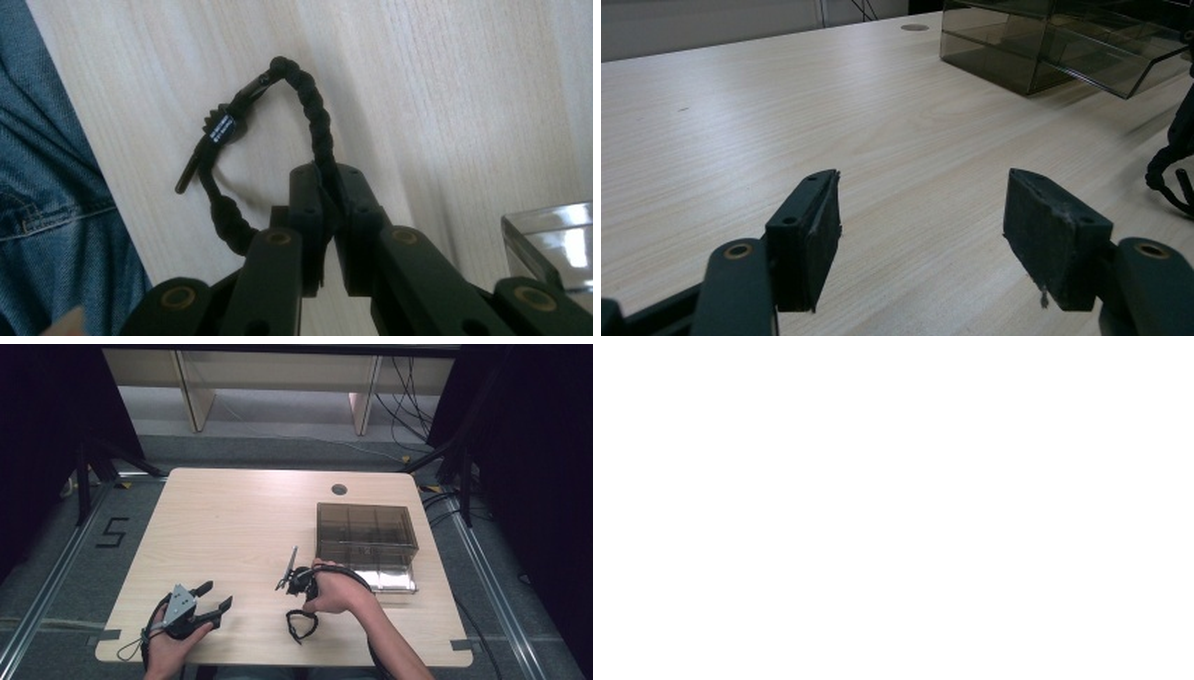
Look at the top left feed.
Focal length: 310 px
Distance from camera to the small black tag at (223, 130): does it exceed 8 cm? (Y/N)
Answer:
Y
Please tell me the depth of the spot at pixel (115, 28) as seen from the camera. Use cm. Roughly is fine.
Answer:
12 cm
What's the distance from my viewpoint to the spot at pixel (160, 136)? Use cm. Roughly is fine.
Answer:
13 cm
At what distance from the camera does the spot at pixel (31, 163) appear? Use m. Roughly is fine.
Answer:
0.18 m
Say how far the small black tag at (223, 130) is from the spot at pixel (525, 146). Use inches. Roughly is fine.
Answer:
5 in
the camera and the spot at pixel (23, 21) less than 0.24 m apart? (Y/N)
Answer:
Y
